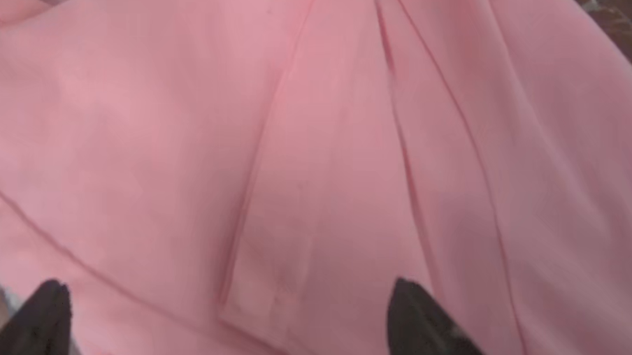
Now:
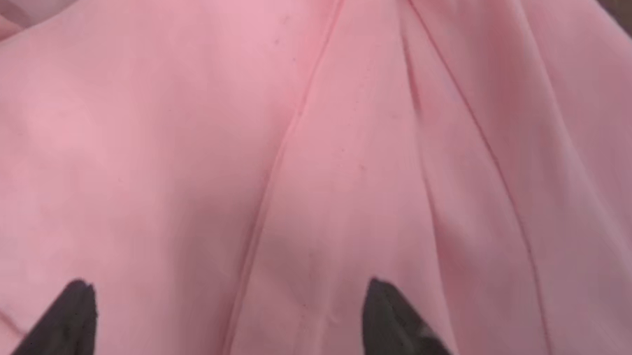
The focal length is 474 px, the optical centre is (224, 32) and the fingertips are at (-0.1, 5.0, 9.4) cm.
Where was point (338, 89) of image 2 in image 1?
[322, 50]
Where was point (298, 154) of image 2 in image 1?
[288, 103]
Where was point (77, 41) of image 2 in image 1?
[99, 14]
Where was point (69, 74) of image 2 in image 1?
[93, 41]
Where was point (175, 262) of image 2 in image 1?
[186, 193]
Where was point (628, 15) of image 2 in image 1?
out of view
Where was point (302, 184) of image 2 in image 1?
[292, 128]
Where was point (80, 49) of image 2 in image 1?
[101, 21]
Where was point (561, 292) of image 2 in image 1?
[515, 215]
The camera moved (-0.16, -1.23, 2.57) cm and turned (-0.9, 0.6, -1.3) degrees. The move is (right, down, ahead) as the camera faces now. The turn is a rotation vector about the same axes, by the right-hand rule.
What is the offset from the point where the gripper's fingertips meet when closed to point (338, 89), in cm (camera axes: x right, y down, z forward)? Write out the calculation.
In image 1: (322, 50)
Lens distortion: small
With the camera's turn undone = (322, 50) rotated by (0.9, -0.6, 1.3) degrees = (316, 45)
Shift in y = 45 − 89 = -44 px
Pixels from centre = 45 − 32 = 13 px
Depth = (focal length × move down − pixels from centre × move ahead) ÷ shift = (474 × (-1.23) − 13 × 2.57) ÷ (-44) = (-583.02 − 33.41) ÷ (-44) = -616.43 ÷ (-44) = 14.0 cm
Right of the camera = (x − centre x) × depth ÷ focal length = (338 − 224) × 14.0 ÷ 474 = 3.4 cm
Down from the camera = (y − centre y) × depth ÷ focal length = (89 − 32) × 14.0 ÷ 474 = 1.7 cm
Offset = (right, down, depth) − fingertips = (3.4, 1.7, 14.0) − (-0.1, 5.0, 9.4) = (3.5, -3.3, 4.6) cm
Between the fingers? no
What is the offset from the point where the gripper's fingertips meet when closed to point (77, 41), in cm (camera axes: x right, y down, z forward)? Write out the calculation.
In image 1: (99, 14)
Lens distortion: small
With the camera's turn undone = (99, 14) rotated by (0.9, -0.6, 1.3) degrees = (94, 4)
Shift in y = 4 − 41 = -37 px
Pixels from centre = 4 − 32 = -28 px
Depth = (focal length × move down − pixels from centre × move ahead) ÷ shift = (474 × (-1.23) − (-28) × 2.57) ÷ (-37) = (-583.02 − (-71.96)) ÷ (-37) = -511.06 ÷ (-37) = 13.8 cm
Right of the camera = (x − centre x) × depth ÷ focal length = (77 − 224) × 13.8 ÷ 474 = -4.3 cm
Down from the camera = (y − centre y) × depth ÷ focal length = (41 − 32) × 13.8 ÷ 474 = 0.3 cm
Offset = (right, down, depth) − fingertips = (-4.3, 0.3, 13.8) − (-0.1, 5.0, 9.4) = (-4.2, -4.7, 4.4) cm
Between the fingers? no
